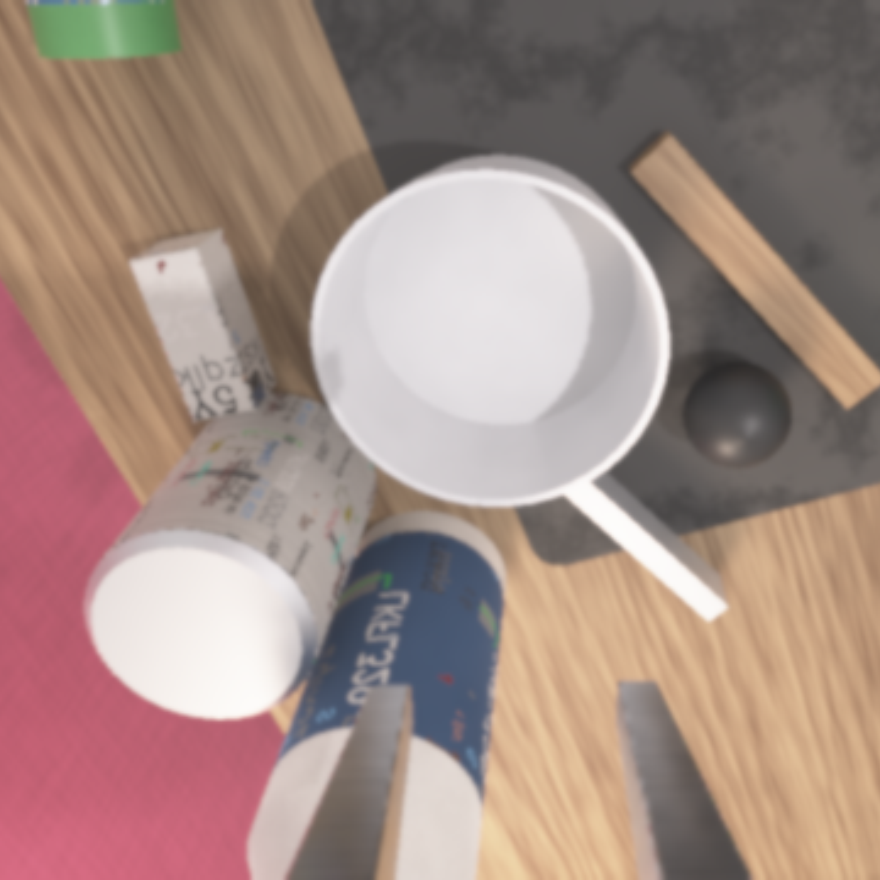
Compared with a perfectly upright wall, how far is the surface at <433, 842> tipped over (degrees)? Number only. 27
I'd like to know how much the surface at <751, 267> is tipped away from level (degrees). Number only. 0
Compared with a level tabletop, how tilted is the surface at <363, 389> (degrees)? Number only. 84
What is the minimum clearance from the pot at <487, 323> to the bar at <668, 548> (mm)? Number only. 9
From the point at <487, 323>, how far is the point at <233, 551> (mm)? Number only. 129
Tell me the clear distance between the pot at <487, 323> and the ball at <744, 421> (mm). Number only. 22
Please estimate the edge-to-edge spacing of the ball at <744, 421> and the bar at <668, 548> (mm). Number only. 38
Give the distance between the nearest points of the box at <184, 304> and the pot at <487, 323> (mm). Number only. 40
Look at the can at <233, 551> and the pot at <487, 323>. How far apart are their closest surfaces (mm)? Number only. 22
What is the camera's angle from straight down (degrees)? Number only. 28
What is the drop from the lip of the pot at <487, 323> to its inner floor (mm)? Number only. 51
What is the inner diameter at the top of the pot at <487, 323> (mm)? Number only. 111
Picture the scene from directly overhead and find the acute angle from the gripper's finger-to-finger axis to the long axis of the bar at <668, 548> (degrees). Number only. 45
